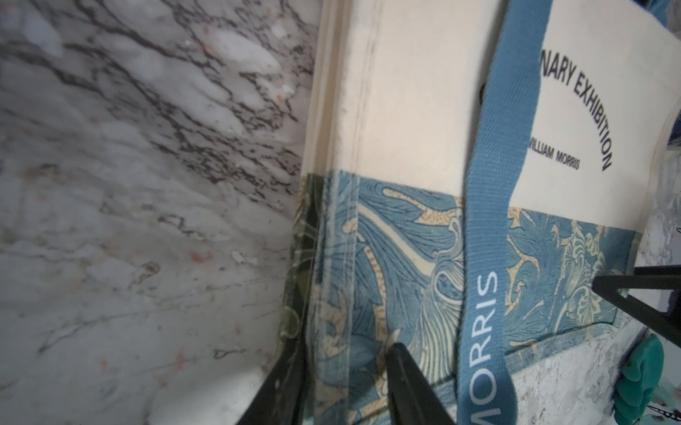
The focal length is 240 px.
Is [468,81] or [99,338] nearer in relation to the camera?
[99,338]

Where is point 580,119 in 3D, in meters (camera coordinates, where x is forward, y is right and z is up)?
(0.146, 0.145, 0.056)

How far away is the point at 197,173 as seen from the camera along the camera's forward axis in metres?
0.08

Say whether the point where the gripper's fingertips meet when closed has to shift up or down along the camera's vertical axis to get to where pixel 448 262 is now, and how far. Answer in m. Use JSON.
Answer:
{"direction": "up", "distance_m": 0.030}

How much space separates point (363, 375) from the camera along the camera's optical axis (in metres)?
0.10

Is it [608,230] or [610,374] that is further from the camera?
[610,374]

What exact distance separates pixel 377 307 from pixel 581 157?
0.558 feet

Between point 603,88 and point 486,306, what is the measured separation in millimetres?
151

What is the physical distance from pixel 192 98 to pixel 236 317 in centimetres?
7.4

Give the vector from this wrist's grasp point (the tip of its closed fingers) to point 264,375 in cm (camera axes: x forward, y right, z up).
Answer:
(0.4, -3.3, -1.1)

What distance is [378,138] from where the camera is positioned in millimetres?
89

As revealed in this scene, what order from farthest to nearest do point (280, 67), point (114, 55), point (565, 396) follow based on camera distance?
point (565, 396) → point (280, 67) → point (114, 55)

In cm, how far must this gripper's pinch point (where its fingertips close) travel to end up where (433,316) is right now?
4.6

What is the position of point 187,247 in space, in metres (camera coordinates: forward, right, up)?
(0.081, -0.053, -0.010)

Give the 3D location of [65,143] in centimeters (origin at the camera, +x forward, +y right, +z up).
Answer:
(6.5, -7.6, 1.9)

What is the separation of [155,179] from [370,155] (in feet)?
0.23

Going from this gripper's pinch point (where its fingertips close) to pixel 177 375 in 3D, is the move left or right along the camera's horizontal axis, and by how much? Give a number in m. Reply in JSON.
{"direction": "left", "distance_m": 0.059}

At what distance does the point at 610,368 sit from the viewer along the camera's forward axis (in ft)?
1.20

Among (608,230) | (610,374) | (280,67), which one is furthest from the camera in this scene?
(610,374)

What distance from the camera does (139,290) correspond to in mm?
76

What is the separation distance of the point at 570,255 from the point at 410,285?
15.5 cm

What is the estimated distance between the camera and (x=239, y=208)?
8.7 centimetres

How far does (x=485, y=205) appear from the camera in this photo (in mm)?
115

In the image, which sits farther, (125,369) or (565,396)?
(565,396)

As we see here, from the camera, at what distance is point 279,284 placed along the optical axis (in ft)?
0.32

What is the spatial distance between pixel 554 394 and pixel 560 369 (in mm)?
26

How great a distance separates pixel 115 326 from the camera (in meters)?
0.07
